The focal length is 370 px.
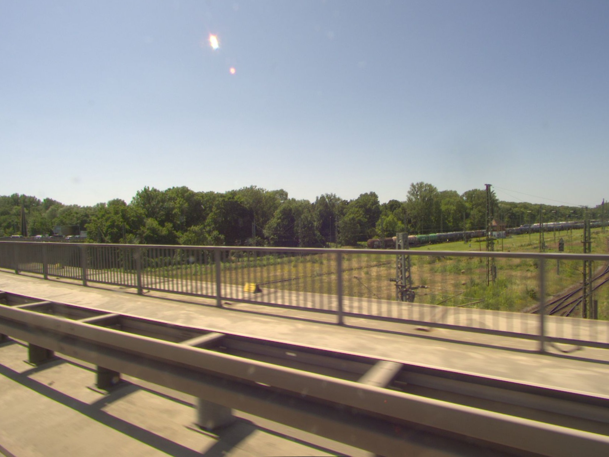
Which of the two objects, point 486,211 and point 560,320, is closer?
point 560,320

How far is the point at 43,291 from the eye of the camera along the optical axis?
8.41 m

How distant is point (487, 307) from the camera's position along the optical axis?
128 feet

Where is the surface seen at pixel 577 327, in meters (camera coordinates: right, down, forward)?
(23.44, 8.18, 31.77)

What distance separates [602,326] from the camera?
31.2 m

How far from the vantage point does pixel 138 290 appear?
7.80 meters

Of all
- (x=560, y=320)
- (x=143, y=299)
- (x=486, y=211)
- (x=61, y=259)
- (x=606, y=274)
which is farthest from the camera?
(x=606, y=274)

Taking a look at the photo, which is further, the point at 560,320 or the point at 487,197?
the point at 487,197

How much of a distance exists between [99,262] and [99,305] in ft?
7.67

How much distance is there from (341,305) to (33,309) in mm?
41229

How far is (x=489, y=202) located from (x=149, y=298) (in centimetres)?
5301

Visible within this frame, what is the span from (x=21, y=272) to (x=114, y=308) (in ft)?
26.1

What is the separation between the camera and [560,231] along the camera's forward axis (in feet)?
151

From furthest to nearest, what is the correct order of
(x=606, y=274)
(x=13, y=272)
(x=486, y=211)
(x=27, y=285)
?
(x=606, y=274)
(x=486, y=211)
(x=13, y=272)
(x=27, y=285)

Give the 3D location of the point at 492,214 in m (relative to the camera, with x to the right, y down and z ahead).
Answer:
(26.16, -1.87, 51.94)

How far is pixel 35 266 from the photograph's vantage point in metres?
11.0

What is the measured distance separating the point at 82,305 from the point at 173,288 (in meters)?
1.89

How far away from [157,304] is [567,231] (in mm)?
51890

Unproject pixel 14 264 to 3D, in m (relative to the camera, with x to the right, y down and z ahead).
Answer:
(-9.40, 1.14, 12.15)

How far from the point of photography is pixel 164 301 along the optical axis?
273 inches

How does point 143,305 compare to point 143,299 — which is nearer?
point 143,305

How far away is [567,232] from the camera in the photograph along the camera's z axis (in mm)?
45347

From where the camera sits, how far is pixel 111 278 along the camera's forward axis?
10.1 meters
